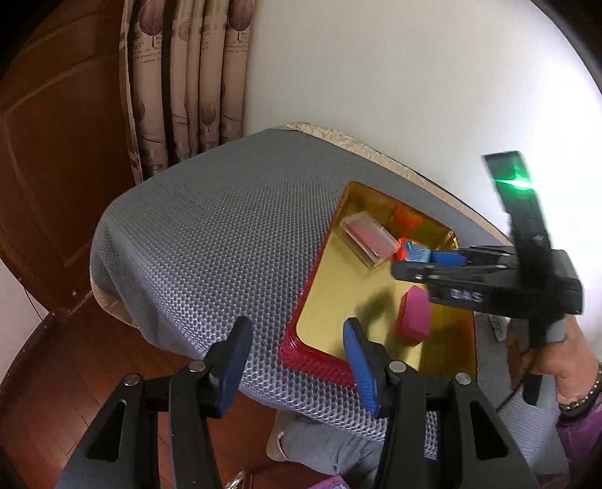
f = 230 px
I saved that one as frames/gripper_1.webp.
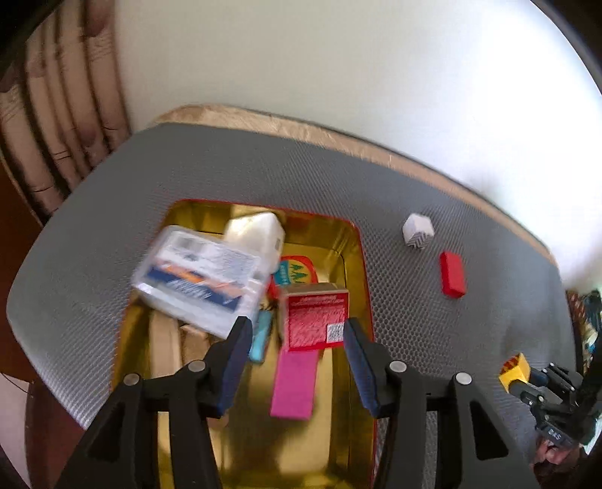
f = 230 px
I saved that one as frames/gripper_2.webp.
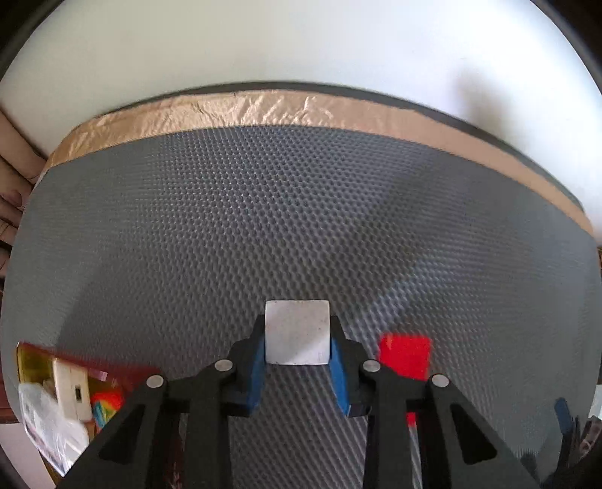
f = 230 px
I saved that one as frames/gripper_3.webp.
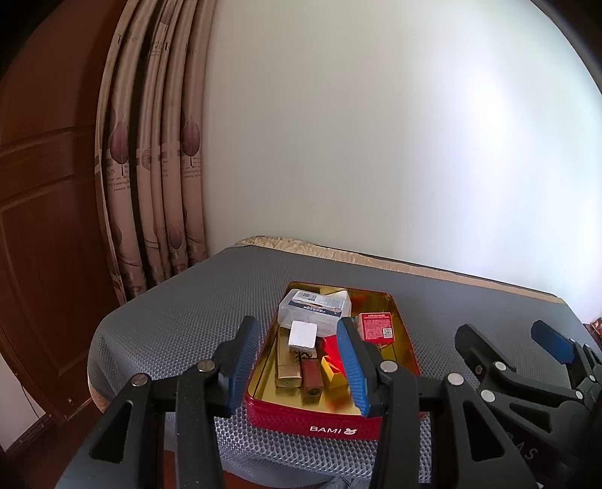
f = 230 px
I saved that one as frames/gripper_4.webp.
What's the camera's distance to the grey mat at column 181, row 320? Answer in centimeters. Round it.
35 cm

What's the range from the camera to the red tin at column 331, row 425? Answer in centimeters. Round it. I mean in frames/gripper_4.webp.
17 cm

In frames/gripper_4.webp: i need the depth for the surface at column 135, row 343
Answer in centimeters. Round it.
28 cm

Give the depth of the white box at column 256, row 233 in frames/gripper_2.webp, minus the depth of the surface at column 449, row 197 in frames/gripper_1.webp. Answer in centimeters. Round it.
-26 cm

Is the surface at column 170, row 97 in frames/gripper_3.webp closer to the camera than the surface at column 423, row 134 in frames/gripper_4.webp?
Yes

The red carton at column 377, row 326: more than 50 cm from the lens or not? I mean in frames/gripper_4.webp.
No

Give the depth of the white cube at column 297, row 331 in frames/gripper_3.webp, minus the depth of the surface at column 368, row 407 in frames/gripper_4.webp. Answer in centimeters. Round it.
4 cm

